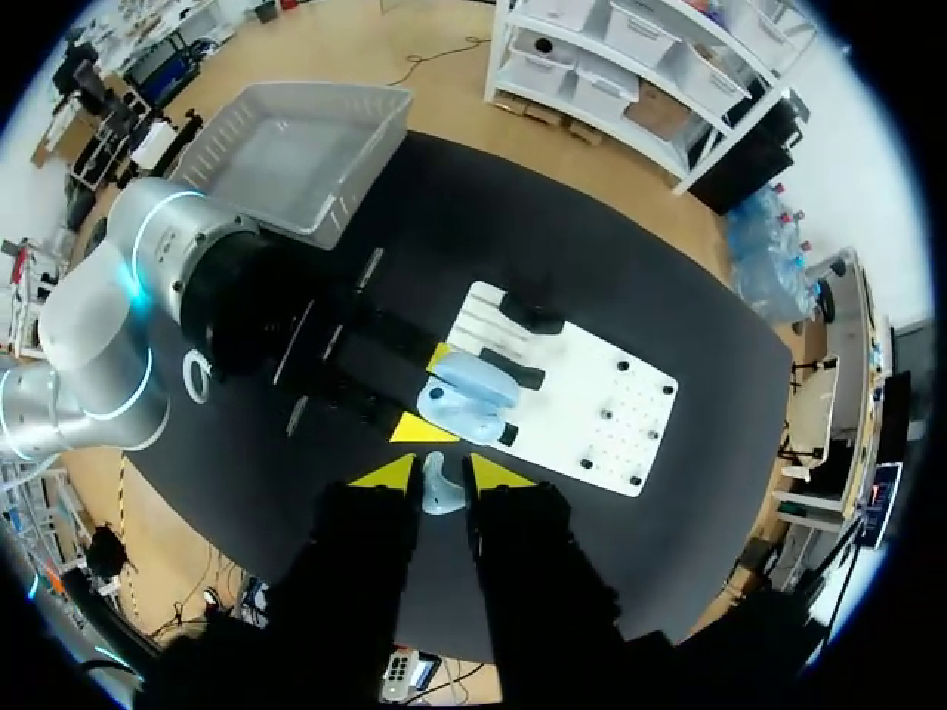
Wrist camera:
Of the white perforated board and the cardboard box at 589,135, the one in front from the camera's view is the white perforated board.
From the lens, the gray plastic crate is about 14.5 inches away.
